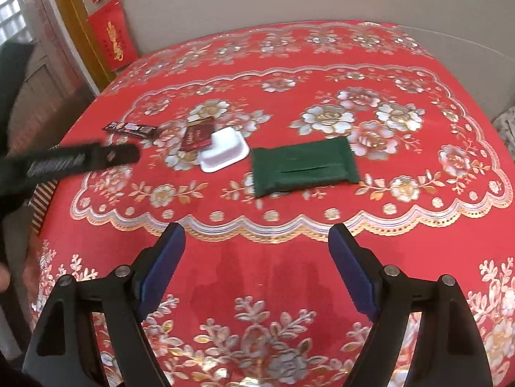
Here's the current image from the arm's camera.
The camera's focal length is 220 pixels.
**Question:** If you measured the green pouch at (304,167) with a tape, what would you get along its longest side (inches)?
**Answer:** 3.8

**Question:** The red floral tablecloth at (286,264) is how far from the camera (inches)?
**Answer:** 6.0

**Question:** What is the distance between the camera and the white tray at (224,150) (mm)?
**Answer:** 217

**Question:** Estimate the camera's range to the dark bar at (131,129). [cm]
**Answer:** 29.7

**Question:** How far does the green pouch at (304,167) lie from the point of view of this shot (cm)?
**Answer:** 19.4

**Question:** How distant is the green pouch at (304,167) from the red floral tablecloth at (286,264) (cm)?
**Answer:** 8.5

